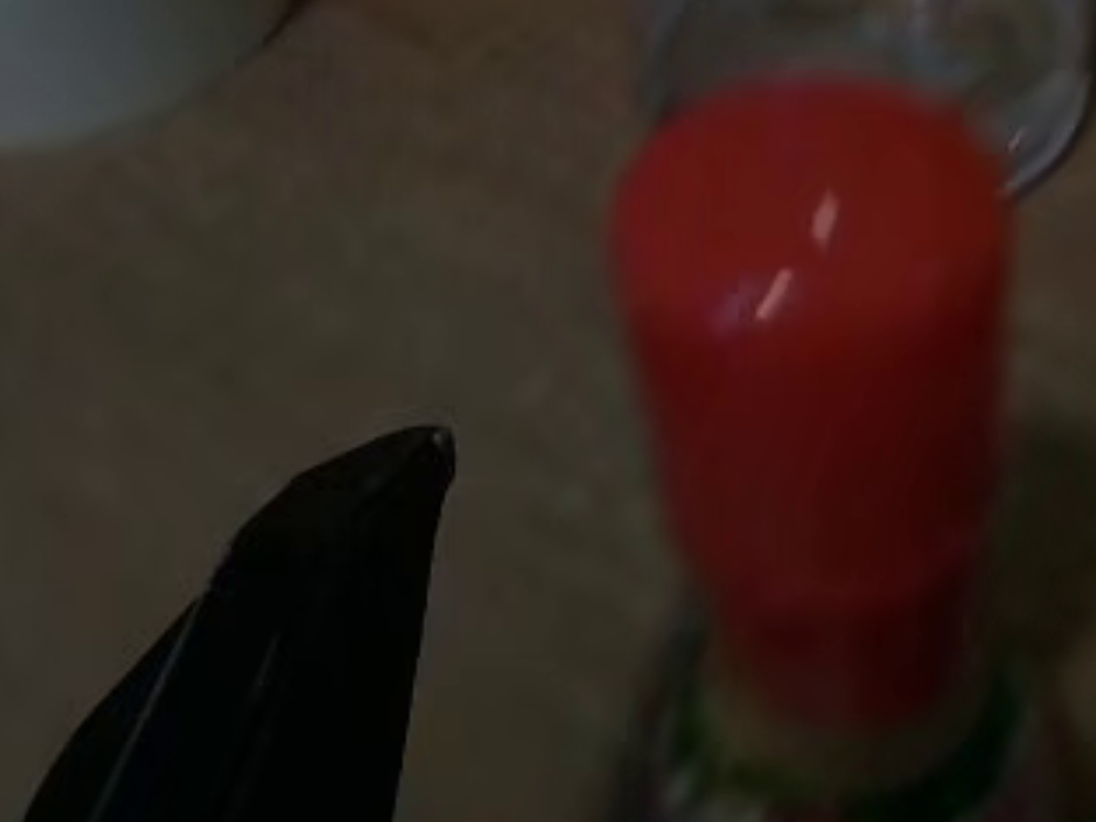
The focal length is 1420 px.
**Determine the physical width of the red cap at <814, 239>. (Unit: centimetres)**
It's about 2.2 centimetres across.

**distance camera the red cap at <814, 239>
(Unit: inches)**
Roughly 3.1 inches from the viewpoint.

